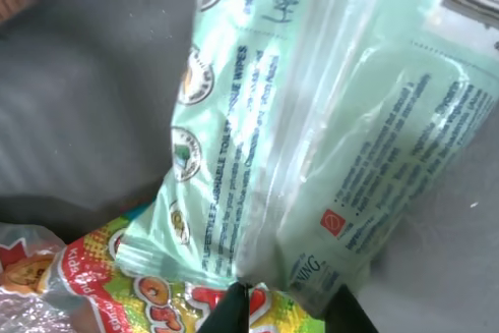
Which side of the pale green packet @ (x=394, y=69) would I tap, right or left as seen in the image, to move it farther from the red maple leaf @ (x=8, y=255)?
left

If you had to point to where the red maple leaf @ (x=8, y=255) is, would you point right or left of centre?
left

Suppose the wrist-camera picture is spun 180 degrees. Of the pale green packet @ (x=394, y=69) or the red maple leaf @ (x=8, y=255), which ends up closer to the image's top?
the red maple leaf

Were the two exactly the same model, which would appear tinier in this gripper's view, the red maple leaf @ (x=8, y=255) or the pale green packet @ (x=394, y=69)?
the red maple leaf

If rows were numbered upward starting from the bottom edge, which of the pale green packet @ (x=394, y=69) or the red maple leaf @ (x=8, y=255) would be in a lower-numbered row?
the red maple leaf

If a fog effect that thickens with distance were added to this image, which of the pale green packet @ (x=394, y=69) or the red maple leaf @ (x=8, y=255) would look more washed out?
the red maple leaf

